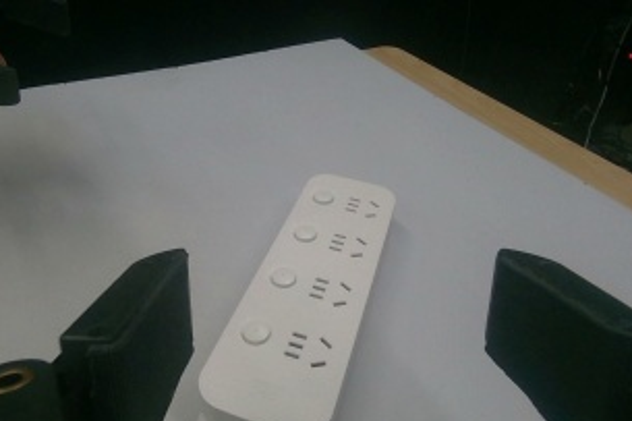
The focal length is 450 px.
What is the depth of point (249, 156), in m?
0.423
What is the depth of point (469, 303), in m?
0.305
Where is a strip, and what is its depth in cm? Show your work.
Position in the image: (301, 312)
Edge pixels: (242, 298), (356, 330)
Apparent size = √((356 − 242)² + (330 − 298)²) = 118 px
Actual size ≈ 6.6 cm
Depth = focal length × actual size / apparent size = 450 × 6.6 / 118 = 25.2 cm
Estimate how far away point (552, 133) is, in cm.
52.2
